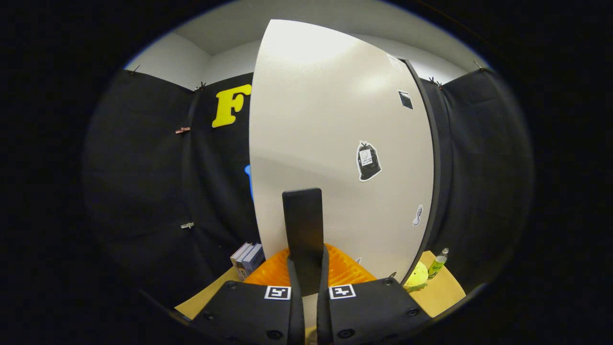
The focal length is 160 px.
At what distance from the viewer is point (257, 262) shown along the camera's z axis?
152mm

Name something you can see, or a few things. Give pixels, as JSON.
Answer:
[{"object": "small dark square sticker", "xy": [405, 99]}, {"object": "tan tabletop", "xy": [445, 292]}, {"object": "small green bottle", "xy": [437, 265]}, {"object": "small pale sticker", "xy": [418, 215]}, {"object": "flat black handle", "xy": [303, 225]}, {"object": "black bag-shaped sticker", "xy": [368, 161]}]
